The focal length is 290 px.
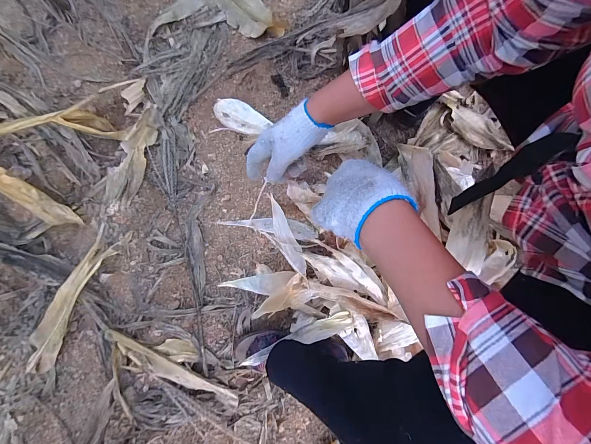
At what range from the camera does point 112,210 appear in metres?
0.789

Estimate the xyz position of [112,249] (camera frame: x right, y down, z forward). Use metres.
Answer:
(-0.463, 0.070, 0.741)

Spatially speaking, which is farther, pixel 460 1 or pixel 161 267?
pixel 161 267

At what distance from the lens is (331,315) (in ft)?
2.122

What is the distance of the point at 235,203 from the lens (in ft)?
2.273

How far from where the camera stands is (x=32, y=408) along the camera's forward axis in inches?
26.90

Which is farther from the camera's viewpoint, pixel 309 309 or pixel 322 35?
pixel 322 35

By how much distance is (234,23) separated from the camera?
86.3 cm

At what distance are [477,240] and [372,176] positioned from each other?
1.150ft

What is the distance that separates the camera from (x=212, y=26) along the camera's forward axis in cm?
88.9

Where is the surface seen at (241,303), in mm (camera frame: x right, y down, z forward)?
(-119, 179, 646)

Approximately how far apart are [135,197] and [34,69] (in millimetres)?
442

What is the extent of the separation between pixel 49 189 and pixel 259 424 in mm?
776

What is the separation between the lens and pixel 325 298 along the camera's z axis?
0.654 m

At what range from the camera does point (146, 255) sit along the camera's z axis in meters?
0.726

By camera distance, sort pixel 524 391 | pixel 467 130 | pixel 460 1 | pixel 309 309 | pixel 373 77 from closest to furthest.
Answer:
pixel 524 391, pixel 460 1, pixel 373 77, pixel 309 309, pixel 467 130

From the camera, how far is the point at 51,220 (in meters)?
0.727

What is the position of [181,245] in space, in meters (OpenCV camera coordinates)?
(-0.277, 0.058, 0.711)

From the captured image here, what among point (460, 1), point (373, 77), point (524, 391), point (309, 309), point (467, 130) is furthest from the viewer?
point (467, 130)

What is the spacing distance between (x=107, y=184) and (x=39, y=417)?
567 mm

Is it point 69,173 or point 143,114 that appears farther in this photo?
point 143,114

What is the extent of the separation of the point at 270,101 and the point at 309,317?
1.762ft

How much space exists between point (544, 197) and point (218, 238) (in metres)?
0.593
